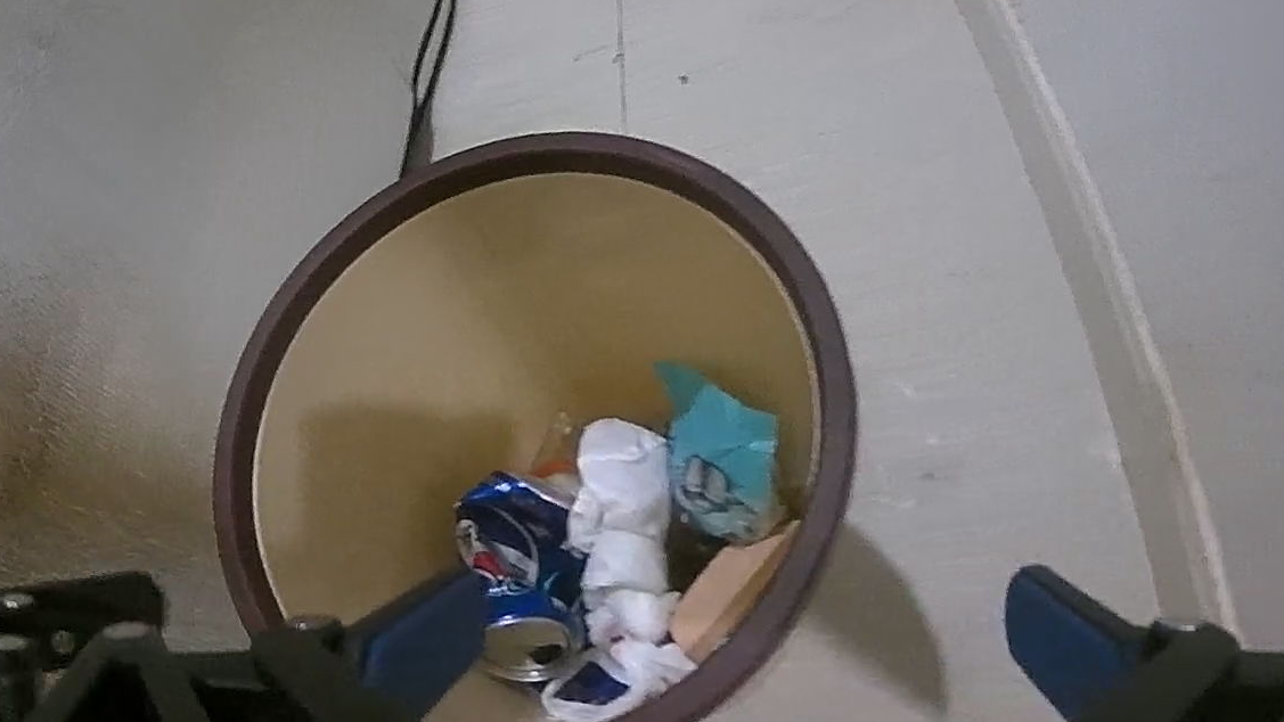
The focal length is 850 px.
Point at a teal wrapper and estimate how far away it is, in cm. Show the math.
Pixel: (719, 453)
Opposite edges: (716, 383), (734, 544)
Size in pixels = sqrt((734 - 716)**2 + (544 - 383)**2) = 162 px
Real size ~ 8.2 cm
Distance from the camera = focal length * real size / size in pixels = 850 * 8.2 / 162 = 43.0 cm
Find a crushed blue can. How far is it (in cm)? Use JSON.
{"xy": [518, 580], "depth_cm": 41.7}
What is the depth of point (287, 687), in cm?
7.2
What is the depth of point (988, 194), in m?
0.61
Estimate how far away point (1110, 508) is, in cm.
50.3
